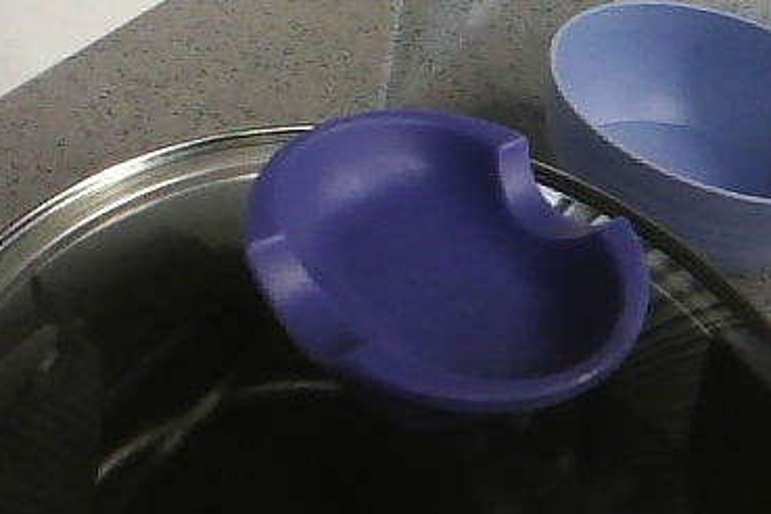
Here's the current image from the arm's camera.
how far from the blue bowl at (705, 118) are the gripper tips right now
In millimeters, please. around 425 millimeters
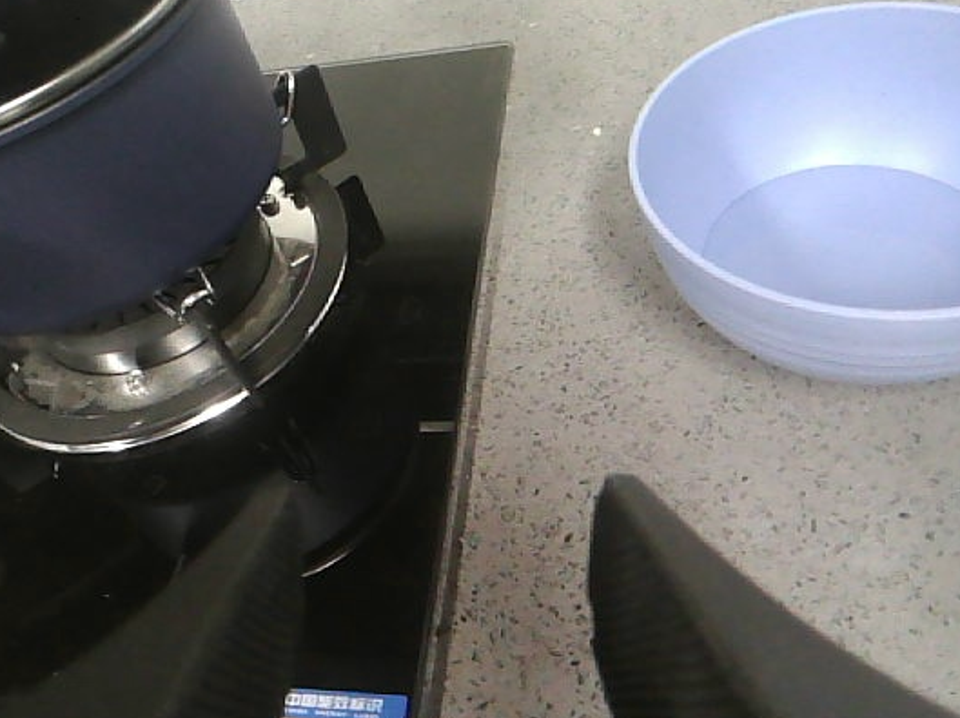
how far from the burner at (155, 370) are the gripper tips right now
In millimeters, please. around 276 millimeters
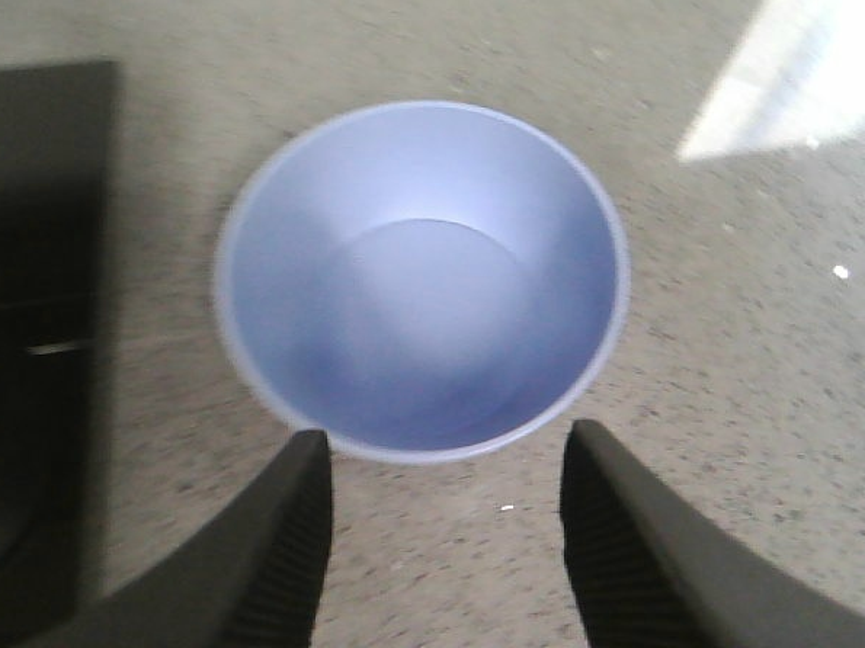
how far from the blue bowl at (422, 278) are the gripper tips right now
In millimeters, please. around 213 millimeters
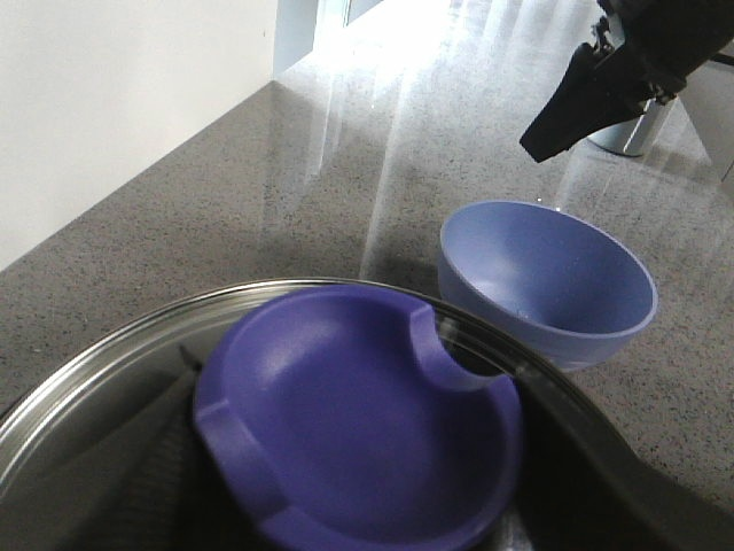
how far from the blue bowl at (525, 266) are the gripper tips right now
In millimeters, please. around 355 millimeters
